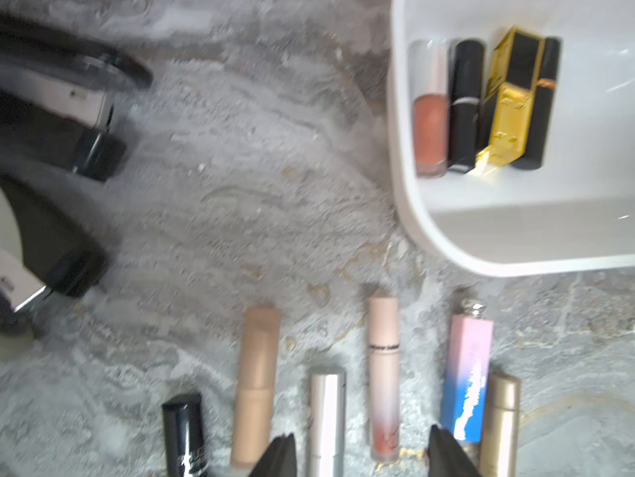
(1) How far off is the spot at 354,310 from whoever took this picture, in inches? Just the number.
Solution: 8.0
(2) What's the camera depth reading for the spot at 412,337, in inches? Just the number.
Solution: 7.9
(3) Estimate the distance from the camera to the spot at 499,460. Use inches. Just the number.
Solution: 7.0
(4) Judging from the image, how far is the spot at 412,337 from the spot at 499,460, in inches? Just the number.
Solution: 3.3
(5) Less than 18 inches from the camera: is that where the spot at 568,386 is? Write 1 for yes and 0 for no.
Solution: 1
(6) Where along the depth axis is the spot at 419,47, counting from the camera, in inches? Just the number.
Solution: 8.1
